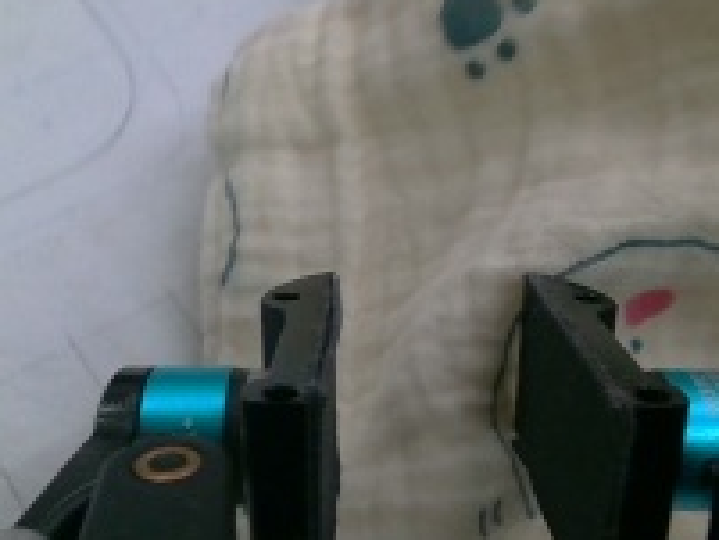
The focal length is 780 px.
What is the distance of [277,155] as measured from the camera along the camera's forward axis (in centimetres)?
15.6

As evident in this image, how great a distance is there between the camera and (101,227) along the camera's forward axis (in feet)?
0.494

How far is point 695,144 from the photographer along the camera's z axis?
11.6 cm

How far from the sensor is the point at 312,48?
0.153 meters

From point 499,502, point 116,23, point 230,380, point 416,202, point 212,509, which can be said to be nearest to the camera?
point 212,509

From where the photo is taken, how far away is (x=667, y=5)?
0.108 metres

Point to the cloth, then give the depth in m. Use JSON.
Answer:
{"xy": [706, 198], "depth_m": 0.113}

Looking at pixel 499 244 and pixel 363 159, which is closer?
pixel 499 244

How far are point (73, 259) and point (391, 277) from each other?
0.060 m

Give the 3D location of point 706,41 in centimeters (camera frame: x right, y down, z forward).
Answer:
(4.7, -3.1, 10.7)

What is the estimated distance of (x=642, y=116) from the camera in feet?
0.395

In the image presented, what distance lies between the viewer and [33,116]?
16.1 centimetres

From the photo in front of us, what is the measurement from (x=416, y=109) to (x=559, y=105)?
1.02 inches

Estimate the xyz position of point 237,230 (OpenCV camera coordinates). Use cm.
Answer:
(-2.3, -0.7, 14.6)

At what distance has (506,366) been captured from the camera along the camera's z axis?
0.115 m

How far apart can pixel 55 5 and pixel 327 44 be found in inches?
2.81

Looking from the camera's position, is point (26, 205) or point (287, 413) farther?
point (26, 205)
